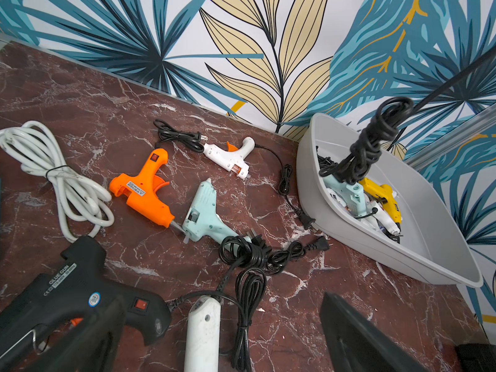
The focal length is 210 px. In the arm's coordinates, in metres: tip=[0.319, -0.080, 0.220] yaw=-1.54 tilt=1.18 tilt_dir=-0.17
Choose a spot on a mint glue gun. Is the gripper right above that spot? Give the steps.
Mint glue gun: at (203, 222)
Spot straight below the gripper: (154, 332)
Error right in the image ~ 0.052 m
Error up in the image ~ 0.136 m
Image right, in the arm's axes = (cos(yaw), sin(yaw)) = (cos(-1.54), sin(-1.54)) = (0.031, -1.000)
Image up, in the arm's axes = (-sin(yaw), cos(yaw)) = (1.000, 0.031)
Move = error right * image right + error up * image up = 0.052 * (0.031, -1.000) + 0.136 * (1.000, 0.031) = (0.138, -0.048) m
Goal = tip + move = (0.319, -0.080) + (0.138, -0.048) = (0.457, -0.128) m
Distance to move = sqrt(0.138**2 + (-0.048)**2) = 0.146 m
Lined up (within 0.02 m)? 0.146 >= 0.02, so no
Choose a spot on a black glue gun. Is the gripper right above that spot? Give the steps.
Black glue gun: at (75, 293)
Spot straight below the gripper: (154, 332)
Error right in the image ~ -0.080 m
Error up in the image ~ 0.028 m
Image right, in the arm's axes = (cos(yaw), sin(yaw)) = (cos(-1.54), sin(-1.54)) = (0.031, -1.000)
Image up, in the arm's axes = (-sin(yaw), cos(yaw)) = (1.000, 0.031)
Move = error right * image right + error up * image up = -0.080 * (0.031, -1.000) + 0.028 * (1.000, 0.031) = (0.026, 0.081) m
Goal = tip + move = (0.319, -0.080) + (0.026, 0.081) = (0.345, 0.001) m
Distance to move = sqrt(0.026**2 + 0.081**2) = 0.085 m
Lined up (within 0.02 m)? 0.085 >= 0.02, so no
